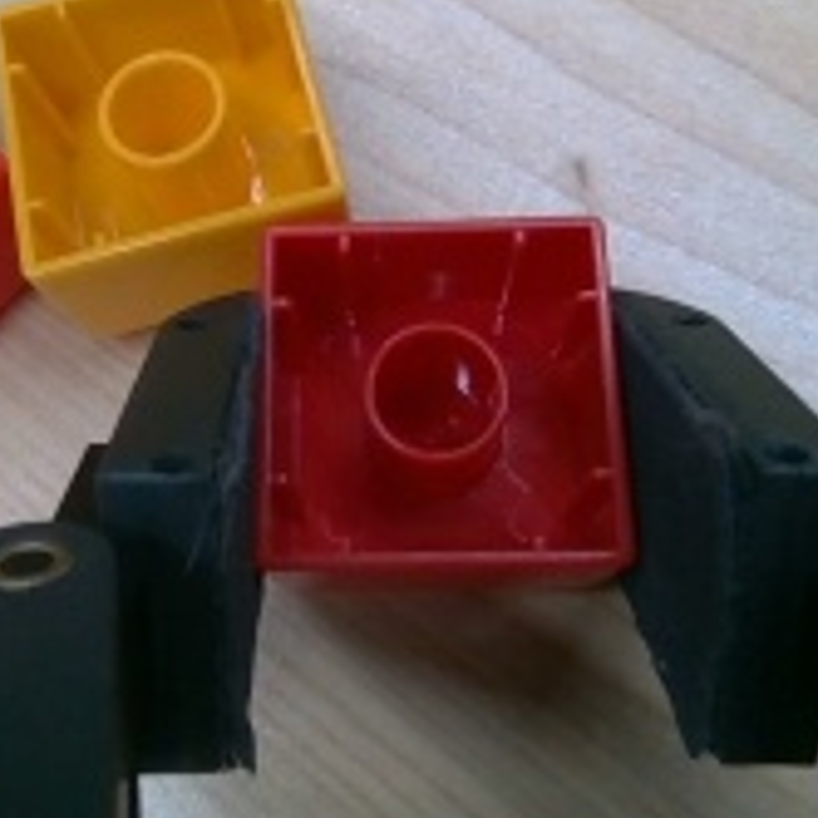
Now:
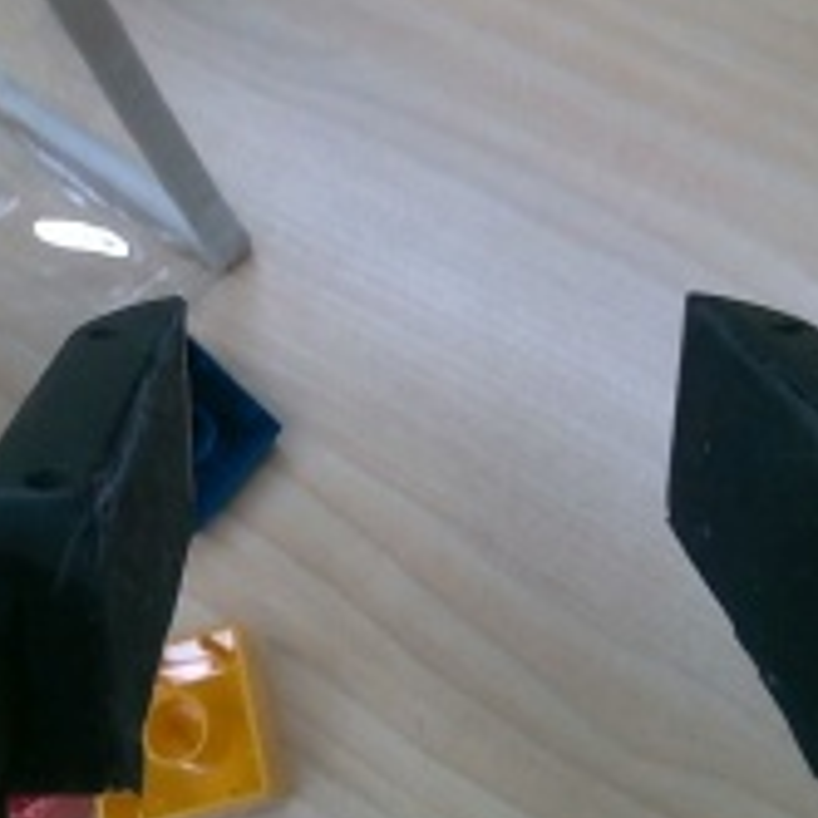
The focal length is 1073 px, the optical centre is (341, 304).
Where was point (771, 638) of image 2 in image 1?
on the gripper
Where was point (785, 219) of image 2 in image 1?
out of view
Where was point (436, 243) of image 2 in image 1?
out of view
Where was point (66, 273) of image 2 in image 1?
out of view
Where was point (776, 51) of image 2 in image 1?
out of view
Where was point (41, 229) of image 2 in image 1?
out of view
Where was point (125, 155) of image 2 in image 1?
out of view
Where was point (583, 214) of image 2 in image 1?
out of view
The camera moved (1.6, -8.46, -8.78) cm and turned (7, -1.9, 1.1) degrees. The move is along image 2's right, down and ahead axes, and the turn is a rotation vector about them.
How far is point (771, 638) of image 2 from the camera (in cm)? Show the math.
Match in image 1: it moves with the camera, so can't triangulate
Estimated depth ≈ 8.6 cm
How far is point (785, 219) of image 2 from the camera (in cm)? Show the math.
Match in image 1: out of view, so can't triangulate
Estimated depth ≈ 25.1 cm
